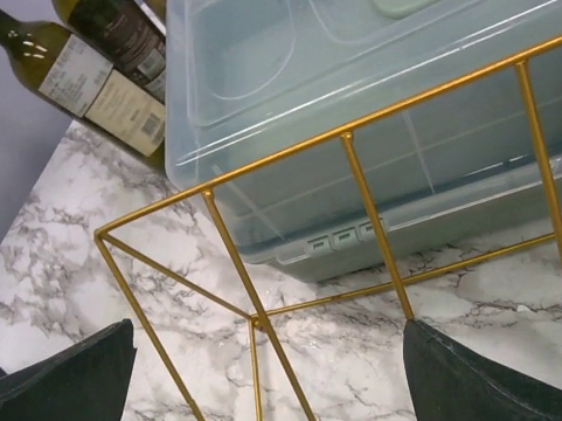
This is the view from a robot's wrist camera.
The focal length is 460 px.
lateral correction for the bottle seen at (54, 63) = left
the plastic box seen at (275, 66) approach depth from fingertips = 18 cm
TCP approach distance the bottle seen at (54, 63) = 36 cm
